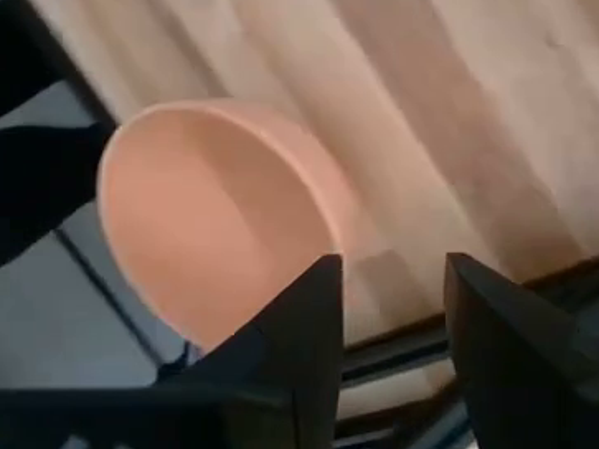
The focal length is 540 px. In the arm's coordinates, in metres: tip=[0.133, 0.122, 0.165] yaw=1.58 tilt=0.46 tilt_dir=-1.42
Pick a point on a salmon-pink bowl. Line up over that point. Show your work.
Salmon-pink bowl: at (228, 205)
Going straight down, the gripper lands at: (541, 82)
Gap right in the picture ≈ -0.185 m
Gap up in the picture ≈ -0.098 m
Picture right, in the arm's axes = (cos(yaw), sin(yaw)) = (cos(1.58), sin(1.58)) = (-0.009, 1.000)
Picture up, in the arm's axes = (-sin(yaw), cos(yaw)) = (-1.000, -0.009)
Move = gap right · picture right + gap up · picture up = -0.185 · (-0.009, 1.000) + (-0.098) · (-1.000, -0.009) = (0.100, -0.184) m
Goal = tip + move = (0.133, 0.122) + (0.100, -0.184) = (0.233, -0.062) m
Distance to move = √(0.100² + (-0.184)²) = 0.209 m
Lined up before the move (within 0.02 m)? 0.209 ≥ 0.02, so no
